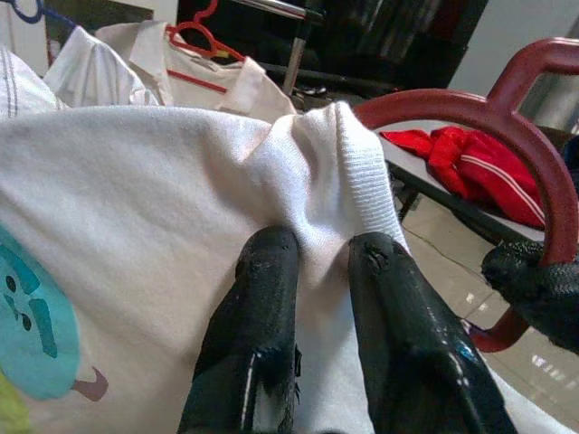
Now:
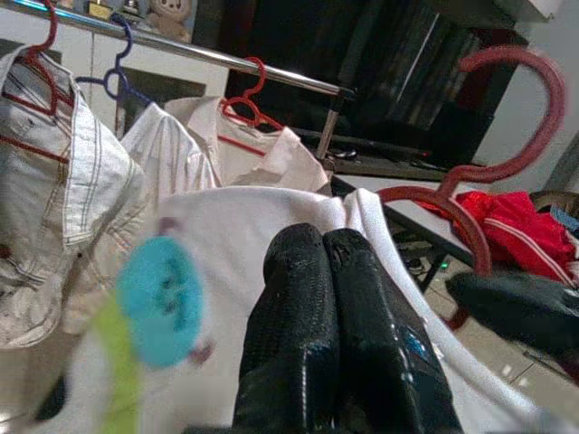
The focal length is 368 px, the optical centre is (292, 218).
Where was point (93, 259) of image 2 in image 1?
hidden
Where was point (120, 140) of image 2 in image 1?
[43, 76]
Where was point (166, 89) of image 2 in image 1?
[106, 16]
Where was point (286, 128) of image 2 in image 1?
[248, 59]
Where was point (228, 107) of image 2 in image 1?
[176, 34]
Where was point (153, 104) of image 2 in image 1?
[79, 28]
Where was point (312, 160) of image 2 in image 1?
[280, 94]
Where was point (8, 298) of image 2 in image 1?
out of view
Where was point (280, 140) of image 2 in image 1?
[244, 73]
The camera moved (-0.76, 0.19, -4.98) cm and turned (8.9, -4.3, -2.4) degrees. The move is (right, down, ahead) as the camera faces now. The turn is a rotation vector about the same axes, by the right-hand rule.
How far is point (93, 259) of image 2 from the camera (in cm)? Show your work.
Match in image 1: hidden, so can't triangulate
Depth by eye ~ 53.5 cm
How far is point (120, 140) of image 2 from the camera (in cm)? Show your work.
Match in image 1: (43, 76)
Lens distortion: small
With the camera's turn undone = (43, 76) rotated by (-8.9, 4.3, 2.4) degrees = (96, 134)
Shift in x = 96 - 120 = -24 px
Pixels from centre = 96 - 292 = -196 px
Depth = (focal length * move right - pixels from centre * move ahead) / shift = (368 * (-0.76) - (-196) * (-4.98)) / (-24) = (-279.68 - 976.08) / (-24) = -1255.76 / (-24) = 52.3 cm
